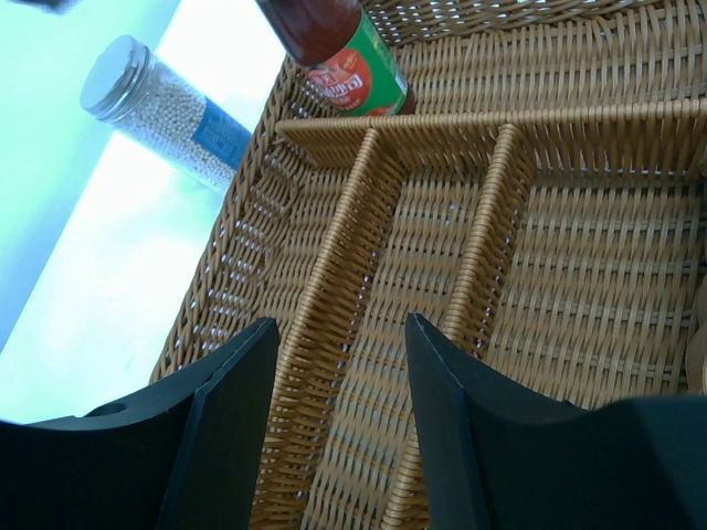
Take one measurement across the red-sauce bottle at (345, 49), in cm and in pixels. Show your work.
Real size ≈ 5.0 cm
Opposite edges: (307, 73), (376, 31)
Size in pixels = sqrt((376 - 307)^2 + (73 - 31)^2) = 81 px
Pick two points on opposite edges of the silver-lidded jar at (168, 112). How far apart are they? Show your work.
Real size ≈ 5.3 cm
Opposite edges: (148, 146), (187, 82)
Size in pixels = sqrt((187 - 148)^2 + (146 - 82)^2) = 75 px
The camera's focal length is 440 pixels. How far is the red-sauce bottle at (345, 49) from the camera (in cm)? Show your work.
Depth = focal length * real size / size in pixels = 440 * 5.0 / 81 = 27.2 cm
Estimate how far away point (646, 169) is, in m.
0.215
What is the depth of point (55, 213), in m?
0.640
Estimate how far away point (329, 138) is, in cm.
29.8
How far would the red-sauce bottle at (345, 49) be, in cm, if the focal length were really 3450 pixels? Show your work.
Depth = focal length * real size / size in pixels = 3450 * 5.0 / 81 = 213.0 cm
